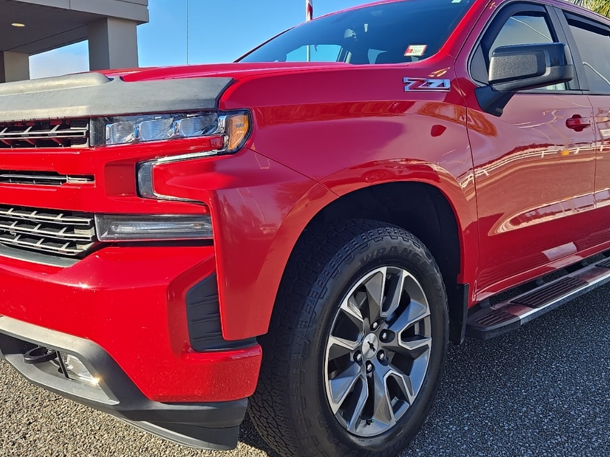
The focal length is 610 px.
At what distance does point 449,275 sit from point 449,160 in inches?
20.4

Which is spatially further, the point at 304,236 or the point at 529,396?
the point at 529,396

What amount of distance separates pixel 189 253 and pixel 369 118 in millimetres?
805

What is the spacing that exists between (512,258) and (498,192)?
38cm

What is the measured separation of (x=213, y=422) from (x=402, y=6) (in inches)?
94.9

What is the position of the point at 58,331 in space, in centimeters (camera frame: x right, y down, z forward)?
(-74, 31, 191)

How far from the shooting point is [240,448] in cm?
242

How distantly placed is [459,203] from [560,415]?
1.01 metres

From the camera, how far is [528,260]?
2946 millimetres

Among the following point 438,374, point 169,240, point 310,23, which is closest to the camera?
point 169,240

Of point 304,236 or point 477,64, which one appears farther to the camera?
point 477,64

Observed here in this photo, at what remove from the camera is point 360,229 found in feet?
6.98

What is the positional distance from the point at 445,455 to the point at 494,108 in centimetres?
145

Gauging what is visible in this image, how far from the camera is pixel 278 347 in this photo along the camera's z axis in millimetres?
1909

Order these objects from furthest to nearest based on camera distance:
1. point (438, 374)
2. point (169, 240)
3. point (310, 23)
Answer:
1. point (310, 23)
2. point (438, 374)
3. point (169, 240)

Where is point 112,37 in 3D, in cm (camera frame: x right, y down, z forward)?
(-418, -419, 1335)

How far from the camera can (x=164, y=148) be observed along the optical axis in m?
1.77

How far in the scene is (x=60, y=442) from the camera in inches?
98.2

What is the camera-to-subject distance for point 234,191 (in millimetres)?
1748

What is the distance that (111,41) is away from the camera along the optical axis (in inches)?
525

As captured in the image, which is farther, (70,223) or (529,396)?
(529,396)

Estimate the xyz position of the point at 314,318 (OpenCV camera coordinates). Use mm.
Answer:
(30, 279, 1930)

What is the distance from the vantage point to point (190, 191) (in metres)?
1.74
